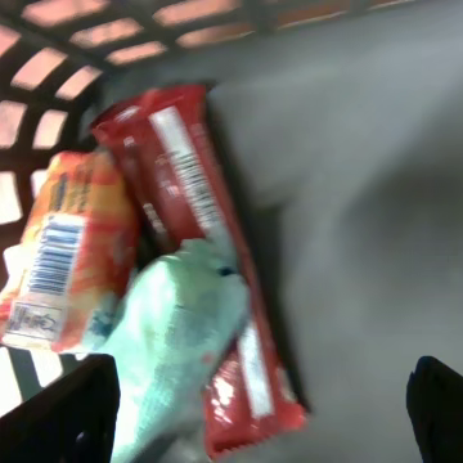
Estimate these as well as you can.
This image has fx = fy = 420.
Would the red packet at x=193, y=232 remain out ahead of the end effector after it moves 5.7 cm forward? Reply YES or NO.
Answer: YES
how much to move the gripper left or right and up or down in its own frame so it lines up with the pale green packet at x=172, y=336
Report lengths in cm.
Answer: It's 3.0 cm to the left and 2.6 cm down.
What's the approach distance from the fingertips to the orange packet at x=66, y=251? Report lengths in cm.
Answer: The orange packet at x=66, y=251 is 6.3 cm ahead.
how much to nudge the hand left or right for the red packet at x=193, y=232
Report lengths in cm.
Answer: Roughly 2.8 cm to the left.
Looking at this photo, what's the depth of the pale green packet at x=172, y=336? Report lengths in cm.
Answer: Around 14.9 cm.
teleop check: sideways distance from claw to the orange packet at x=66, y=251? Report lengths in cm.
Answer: 7.1 cm to the left, more or less.
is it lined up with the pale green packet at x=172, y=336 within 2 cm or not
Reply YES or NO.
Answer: NO
